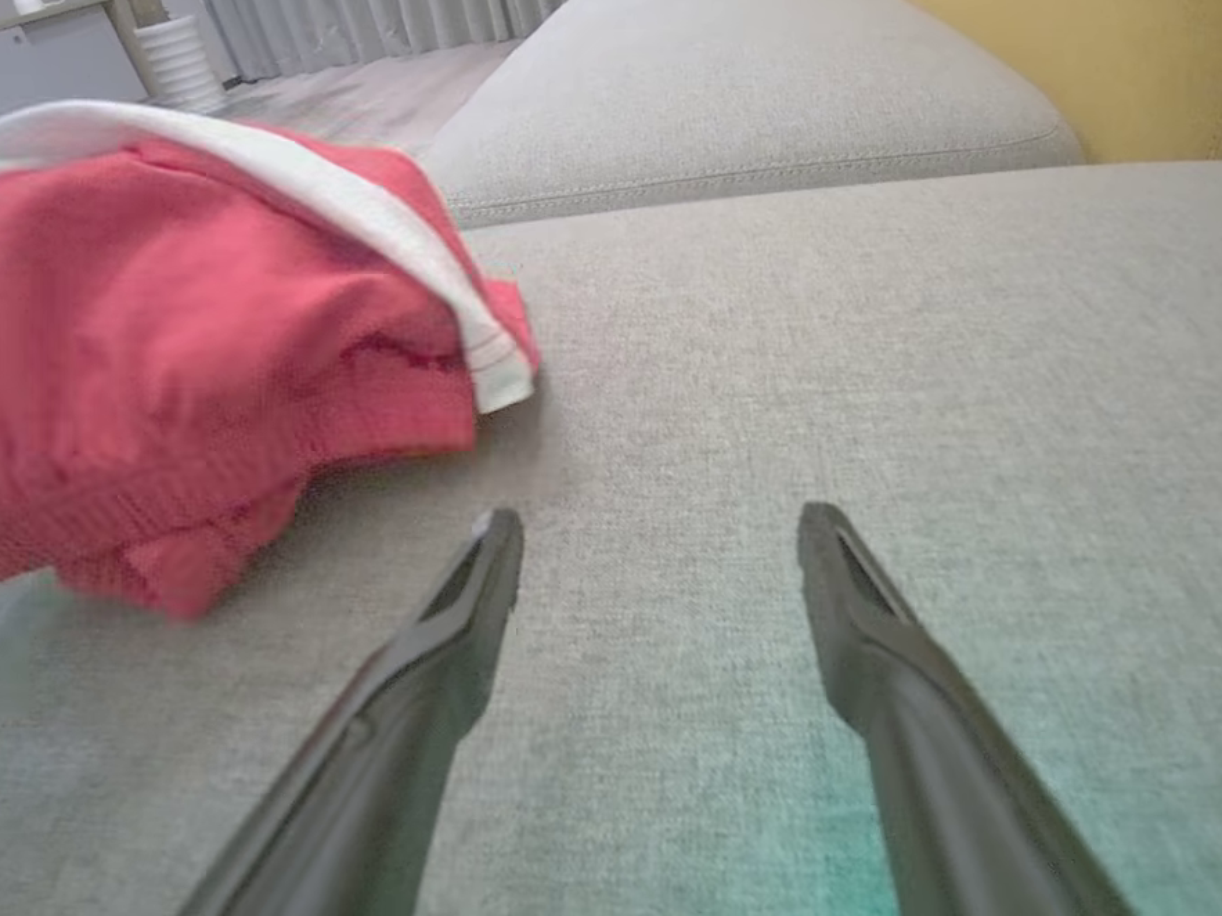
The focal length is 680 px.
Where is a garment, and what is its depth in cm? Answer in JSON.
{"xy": [166, 298], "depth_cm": 14.2}
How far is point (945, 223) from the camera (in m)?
0.278
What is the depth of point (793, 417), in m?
0.189
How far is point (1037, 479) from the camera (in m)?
0.163
